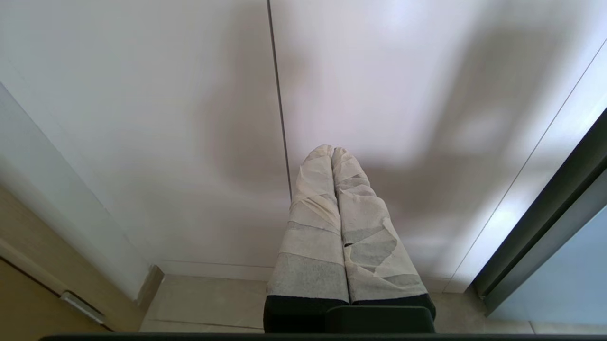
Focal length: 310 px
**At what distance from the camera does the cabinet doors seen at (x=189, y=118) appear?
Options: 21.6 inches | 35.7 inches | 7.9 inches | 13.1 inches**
21.6 inches

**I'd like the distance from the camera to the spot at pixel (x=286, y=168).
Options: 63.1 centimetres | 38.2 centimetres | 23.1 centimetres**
63.1 centimetres

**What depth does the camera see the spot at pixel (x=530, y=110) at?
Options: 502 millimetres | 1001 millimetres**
502 millimetres

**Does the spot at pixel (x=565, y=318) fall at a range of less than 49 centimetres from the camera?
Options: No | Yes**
No

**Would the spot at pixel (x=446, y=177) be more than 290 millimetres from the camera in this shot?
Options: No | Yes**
Yes

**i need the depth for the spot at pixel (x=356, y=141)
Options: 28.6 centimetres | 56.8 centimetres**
56.8 centimetres

